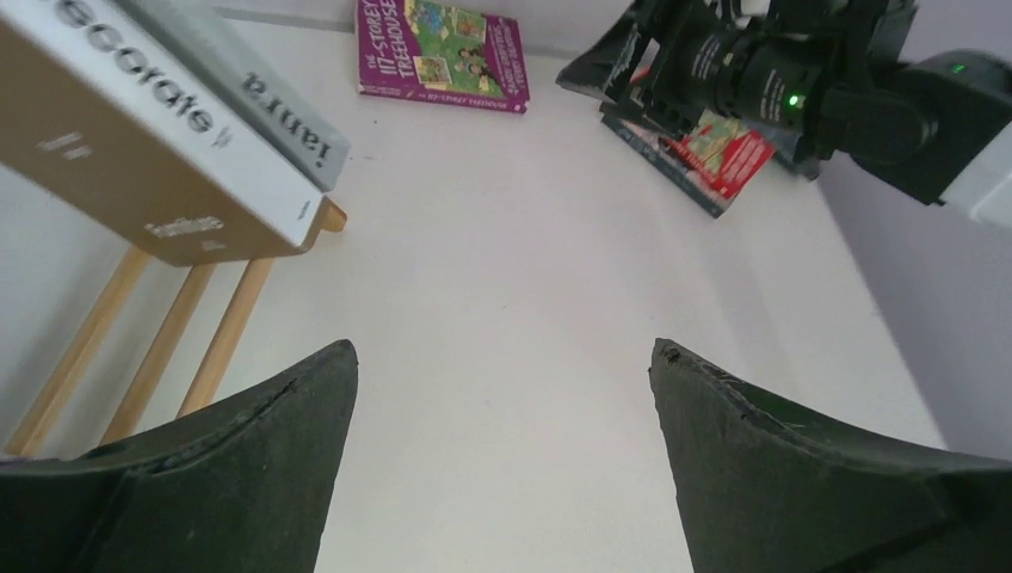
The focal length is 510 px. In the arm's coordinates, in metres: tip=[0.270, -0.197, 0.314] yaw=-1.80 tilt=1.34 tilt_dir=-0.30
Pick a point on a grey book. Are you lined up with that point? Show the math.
Grey book: at (239, 84)
Where the gripper would land if it went straight down: (390, 469)
Offset right in the image ~ -0.124 m
Offset up in the image ~ 0.183 m
Image right, in the arm's axes = (cos(yaw), sin(yaw)) = (cos(-1.80), sin(-1.80)) = (-0.227, -0.974)
Image up, in the arm's axes = (-sin(yaw), cos(yaw)) = (0.974, -0.227)
Move = offset right * image right + offset up * image up = -0.124 * (-0.227, -0.974) + 0.183 * (0.974, -0.227) = (0.206, 0.079) m
Target = tip + move = (0.270, -0.197) + (0.206, 0.079) = (0.476, -0.118) m
Length of the move = sqrt(0.206**2 + 0.079**2) = 0.221 m
Lined up (within 0.02 m)? 0.221 >= 0.02, so no
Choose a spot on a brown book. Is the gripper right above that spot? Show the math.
Brown book: at (108, 155)
Where the gripper would land if it went straight down: (390, 469)
Offset right in the image ~ -0.180 m
Offset up in the image ~ 0.133 m
Image right, in the arm's axes = (cos(yaw), sin(yaw)) = (cos(-1.80), sin(-1.80)) = (-0.227, -0.974)
Image up, in the arm's axes = (-sin(yaw), cos(yaw)) = (0.974, -0.227)
Move = offset right * image right + offset up * image up = -0.180 * (-0.227, -0.974) + 0.133 * (0.974, -0.227) = (0.170, 0.145) m
Target = tip + move = (0.270, -0.197) + (0.170, 0.145) = (0.440, -0.052) m
Length of the move = sqrt(0.170**2 + 0.145**2) = 0.223 m
Lined up (within 0.02 m)? 0.223 >= 0.02, so no
